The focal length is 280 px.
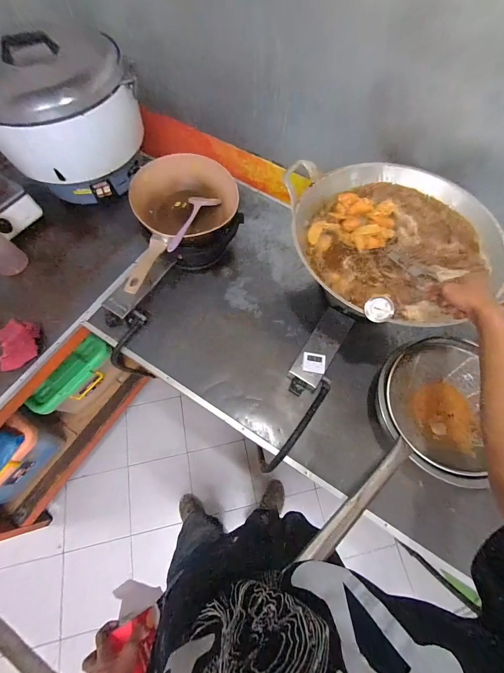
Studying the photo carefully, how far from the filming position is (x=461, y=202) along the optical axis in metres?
0.75

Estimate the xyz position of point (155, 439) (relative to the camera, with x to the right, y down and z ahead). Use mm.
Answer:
(-526, 562, 1530)

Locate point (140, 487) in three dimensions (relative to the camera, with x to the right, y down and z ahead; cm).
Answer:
(-55.0, 74.9, 139.1)

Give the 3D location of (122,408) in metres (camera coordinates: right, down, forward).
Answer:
(-0.646, 0.363, 1.408)

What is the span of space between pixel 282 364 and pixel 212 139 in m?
1.01

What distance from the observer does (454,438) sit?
2.330ft

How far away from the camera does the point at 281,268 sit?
38.82 inches

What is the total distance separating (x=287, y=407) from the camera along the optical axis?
78.3cm

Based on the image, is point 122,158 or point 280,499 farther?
point 280,499

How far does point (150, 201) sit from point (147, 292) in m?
0.26

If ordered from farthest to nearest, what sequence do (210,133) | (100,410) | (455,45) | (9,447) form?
(100,410)
(210,133)
(9,447)
(455,45)

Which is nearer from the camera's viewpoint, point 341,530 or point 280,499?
point 341,530

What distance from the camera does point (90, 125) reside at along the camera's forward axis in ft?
2.77

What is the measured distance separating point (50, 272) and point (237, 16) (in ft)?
3.22

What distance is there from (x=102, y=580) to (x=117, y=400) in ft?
2.63

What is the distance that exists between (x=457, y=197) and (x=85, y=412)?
61.36 inches

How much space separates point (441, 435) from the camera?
695 mm

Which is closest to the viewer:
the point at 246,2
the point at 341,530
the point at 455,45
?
the point at 341,530

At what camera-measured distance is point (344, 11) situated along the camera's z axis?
705mm

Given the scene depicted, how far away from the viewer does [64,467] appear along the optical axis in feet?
4.13

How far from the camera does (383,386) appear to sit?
67.6cm

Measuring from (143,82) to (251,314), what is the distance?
105.6 cm

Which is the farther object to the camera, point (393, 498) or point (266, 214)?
point (266, 214)
